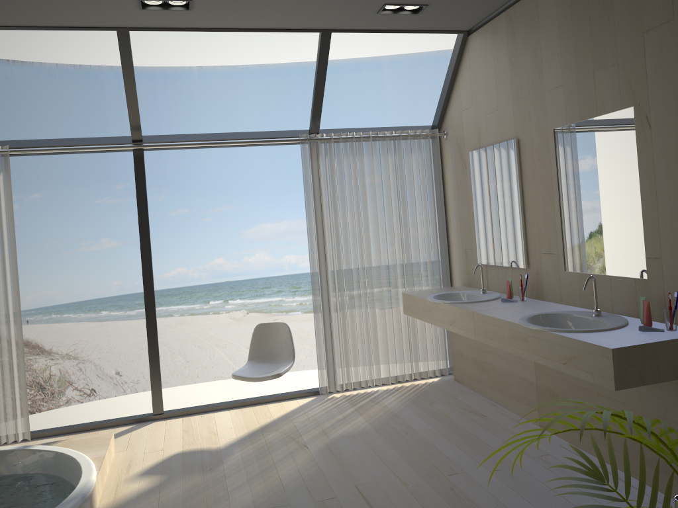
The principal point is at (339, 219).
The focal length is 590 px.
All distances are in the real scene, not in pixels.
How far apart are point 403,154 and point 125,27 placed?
230cm

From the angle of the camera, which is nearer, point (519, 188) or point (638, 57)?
point (638, 57)

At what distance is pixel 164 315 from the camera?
562 inches

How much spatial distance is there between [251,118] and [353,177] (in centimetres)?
1055

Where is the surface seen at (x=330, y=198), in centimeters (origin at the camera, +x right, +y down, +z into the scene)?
(-7, -17, 473)

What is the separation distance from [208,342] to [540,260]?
39.4ft

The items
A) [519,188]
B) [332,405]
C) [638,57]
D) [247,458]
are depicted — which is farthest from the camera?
[332,405]

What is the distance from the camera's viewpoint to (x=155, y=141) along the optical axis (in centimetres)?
446

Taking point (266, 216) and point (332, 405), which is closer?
point (332, 405)

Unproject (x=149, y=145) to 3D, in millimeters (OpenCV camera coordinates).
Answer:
(-1399, -541, 4338)

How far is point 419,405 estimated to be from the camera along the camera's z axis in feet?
14.0

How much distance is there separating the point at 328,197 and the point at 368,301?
0.92m

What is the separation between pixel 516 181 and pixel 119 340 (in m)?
12.2

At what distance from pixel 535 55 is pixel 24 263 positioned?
12.5 metres

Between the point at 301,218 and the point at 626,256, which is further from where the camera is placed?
the point at 301,218

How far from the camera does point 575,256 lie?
3441 millimetres

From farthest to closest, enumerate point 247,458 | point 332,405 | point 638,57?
point 332,405
point 247,458
point 638,57

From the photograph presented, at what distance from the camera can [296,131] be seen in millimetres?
4790

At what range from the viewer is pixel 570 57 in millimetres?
3347

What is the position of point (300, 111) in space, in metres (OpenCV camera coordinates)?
(-0.99, -2.74, 14.95)

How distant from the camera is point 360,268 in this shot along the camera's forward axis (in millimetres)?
4785

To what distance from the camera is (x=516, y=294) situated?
4.08 metres

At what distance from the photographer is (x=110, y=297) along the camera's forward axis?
544 inches
